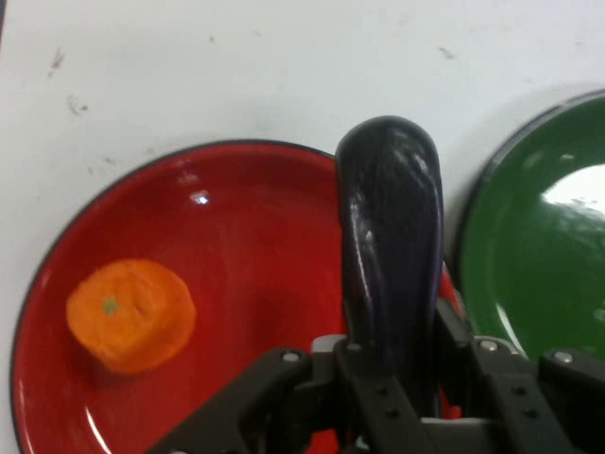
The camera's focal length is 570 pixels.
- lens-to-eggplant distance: 16 centimeters
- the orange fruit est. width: 6 centimeters
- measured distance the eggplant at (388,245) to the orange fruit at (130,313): 18 centimeters
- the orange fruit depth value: 30 centimeters
